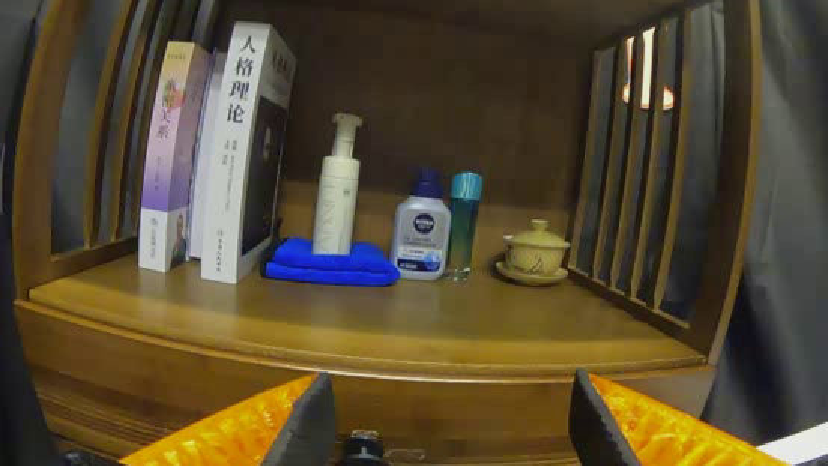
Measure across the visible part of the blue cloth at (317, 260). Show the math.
Physical size ≈ 12.8 cm
Edges: (270, 257), (396, 266)
Size in pixels = √((396 - 270)² + (266 - 257)²) = 126 px
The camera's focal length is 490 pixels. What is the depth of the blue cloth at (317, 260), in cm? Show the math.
Depth = focal length × physical size / size in pixels = 490 × 12.8 / 126 = 49.8 cm
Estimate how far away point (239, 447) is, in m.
0.092
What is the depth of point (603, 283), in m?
0.561
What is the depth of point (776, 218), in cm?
96.3
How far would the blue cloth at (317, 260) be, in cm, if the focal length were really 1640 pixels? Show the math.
Depth = focal length × physical size / size in pixels = 1640 × 12.8 / 126 = 166.6 cm
